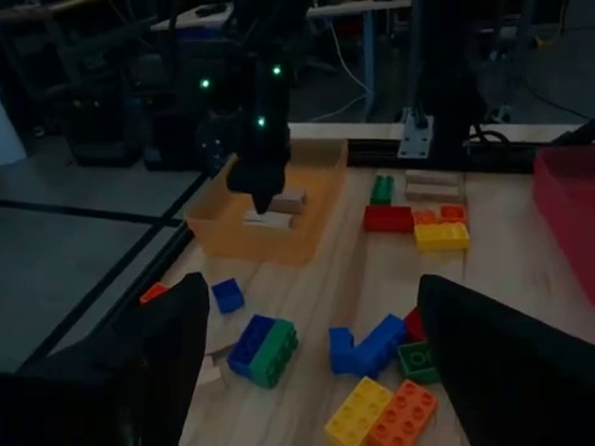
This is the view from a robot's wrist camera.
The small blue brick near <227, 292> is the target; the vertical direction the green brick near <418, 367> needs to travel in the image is up.
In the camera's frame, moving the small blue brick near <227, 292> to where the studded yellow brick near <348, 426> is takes 12.4 cm to the right, 9.1 cm down and 14.4 cm back.
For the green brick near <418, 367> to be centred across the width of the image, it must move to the left.
